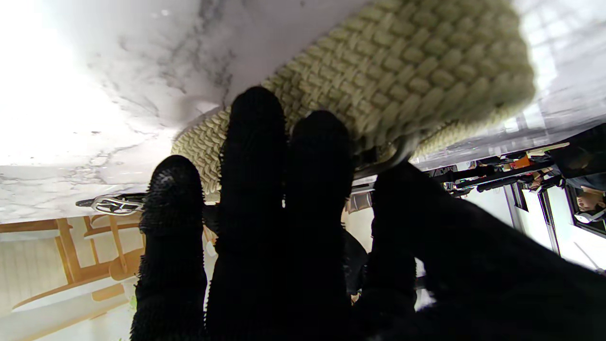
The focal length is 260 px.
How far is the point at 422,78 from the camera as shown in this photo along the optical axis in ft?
0.207

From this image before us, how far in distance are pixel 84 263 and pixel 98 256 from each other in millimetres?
29

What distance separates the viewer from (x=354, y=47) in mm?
69

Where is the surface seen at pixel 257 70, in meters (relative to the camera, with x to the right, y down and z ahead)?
(-0.016, -0.034, 0.090)

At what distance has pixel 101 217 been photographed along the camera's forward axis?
1.817ft

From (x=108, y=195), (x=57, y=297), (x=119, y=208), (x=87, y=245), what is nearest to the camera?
(x=108, y=195)

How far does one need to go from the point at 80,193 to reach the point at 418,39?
11.43 inches

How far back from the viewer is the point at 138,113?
103mm

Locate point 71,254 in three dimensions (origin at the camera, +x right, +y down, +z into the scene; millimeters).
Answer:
(-443, 161, 480)

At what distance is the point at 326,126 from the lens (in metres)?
0.070

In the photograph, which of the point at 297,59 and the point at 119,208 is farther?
the point at 119,208

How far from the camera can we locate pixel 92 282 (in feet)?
1.627

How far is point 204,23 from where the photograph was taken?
0.065 metres

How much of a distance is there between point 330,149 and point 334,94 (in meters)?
0.017

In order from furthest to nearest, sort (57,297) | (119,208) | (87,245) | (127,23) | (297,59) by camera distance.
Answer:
(87,245)
(57,297)
(119,208)
(297,59)
(127,23)

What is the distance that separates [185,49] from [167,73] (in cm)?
1.4

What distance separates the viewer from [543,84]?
17.0 cm

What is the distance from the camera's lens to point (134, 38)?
6.5 centimetres

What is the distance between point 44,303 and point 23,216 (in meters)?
0.248

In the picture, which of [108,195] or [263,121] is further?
[108,195]

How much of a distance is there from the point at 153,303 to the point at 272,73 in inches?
3.46

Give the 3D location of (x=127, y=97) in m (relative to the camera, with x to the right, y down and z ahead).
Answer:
(-0.063, -0.026, 0.091)

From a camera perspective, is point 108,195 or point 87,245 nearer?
point 108,195
